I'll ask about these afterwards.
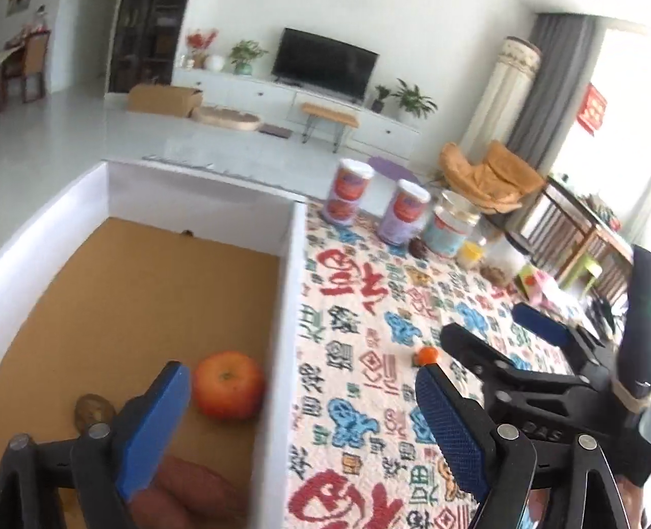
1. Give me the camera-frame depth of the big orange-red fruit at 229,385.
0.24 m.
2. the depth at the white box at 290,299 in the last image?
0.28 m.
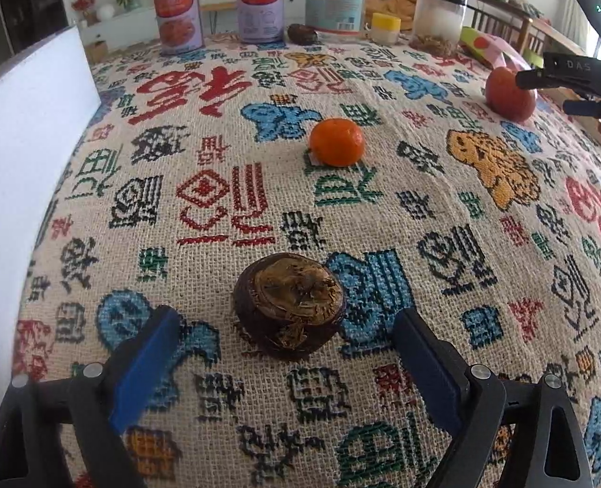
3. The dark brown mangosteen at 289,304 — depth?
0.09 m.
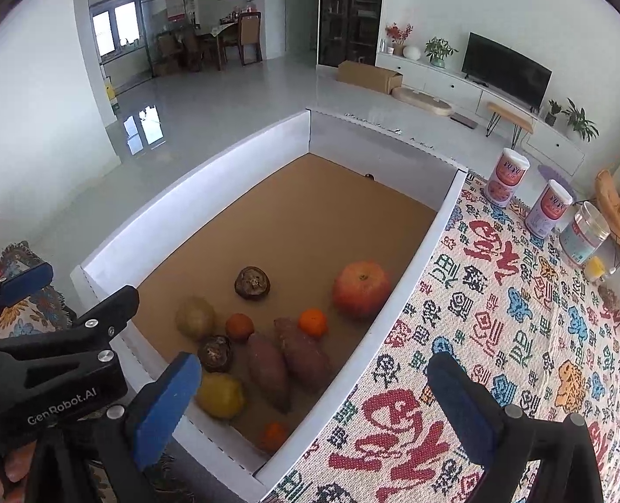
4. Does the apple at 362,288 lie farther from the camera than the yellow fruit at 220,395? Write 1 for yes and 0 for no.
1
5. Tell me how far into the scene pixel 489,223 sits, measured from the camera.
0.43 m.
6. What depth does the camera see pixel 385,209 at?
0.43 m.
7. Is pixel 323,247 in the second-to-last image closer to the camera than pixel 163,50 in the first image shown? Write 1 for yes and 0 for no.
1
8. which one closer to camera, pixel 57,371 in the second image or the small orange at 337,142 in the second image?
Pixel 57,371 in the second image.
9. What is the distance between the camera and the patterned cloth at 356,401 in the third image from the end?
0.33 m.
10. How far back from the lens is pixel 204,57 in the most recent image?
3.15 m.
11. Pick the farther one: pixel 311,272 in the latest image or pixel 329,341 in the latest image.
Pixel 311,272 in the latest image.
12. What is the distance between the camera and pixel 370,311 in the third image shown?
0.28 m.
